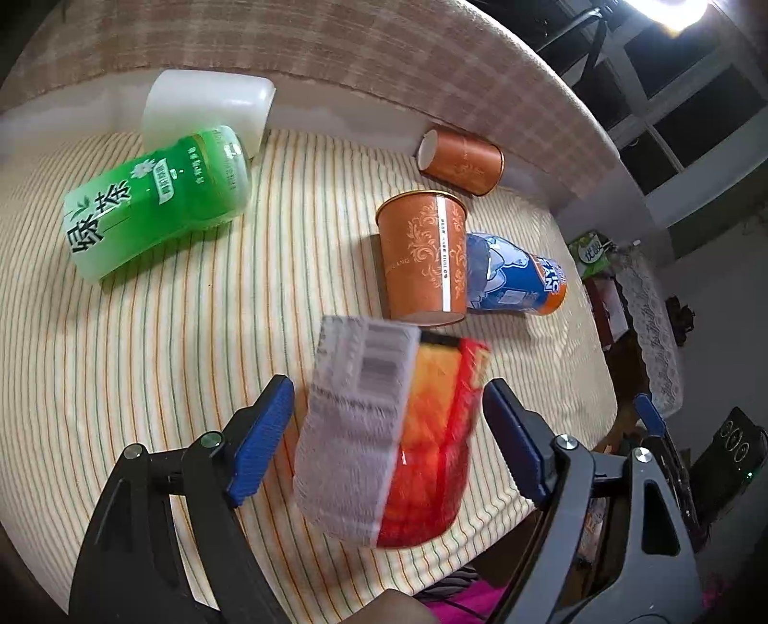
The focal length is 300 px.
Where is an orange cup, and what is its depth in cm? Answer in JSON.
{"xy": [425, 256], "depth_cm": 18.6}
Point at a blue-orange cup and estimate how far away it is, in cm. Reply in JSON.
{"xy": [519, 283], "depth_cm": 22.6}
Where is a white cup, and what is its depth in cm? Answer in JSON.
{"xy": [207, 112], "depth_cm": 14.0}
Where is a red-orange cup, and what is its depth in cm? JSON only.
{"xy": [389, 432], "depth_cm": 9.0}
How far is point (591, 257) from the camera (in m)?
0.693
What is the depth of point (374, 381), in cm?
9.4
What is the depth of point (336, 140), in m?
0.270
